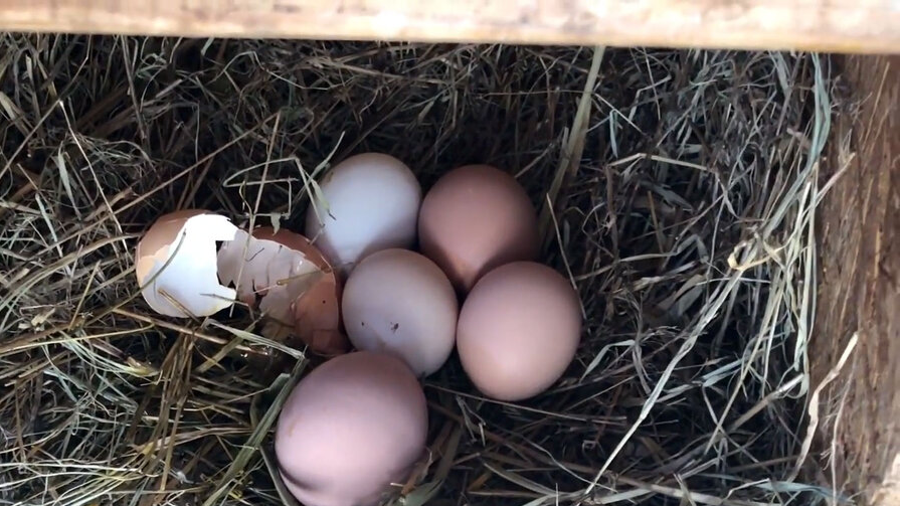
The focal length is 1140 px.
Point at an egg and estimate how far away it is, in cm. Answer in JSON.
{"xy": [351, 433], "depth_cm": 36.7}
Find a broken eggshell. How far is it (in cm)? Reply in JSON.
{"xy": [287, 284], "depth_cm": 41.0}
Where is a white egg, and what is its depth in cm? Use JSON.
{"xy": [401, 310], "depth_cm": 39.4}
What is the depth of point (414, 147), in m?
0.452
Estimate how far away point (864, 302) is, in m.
0.338
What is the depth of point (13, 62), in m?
0.424
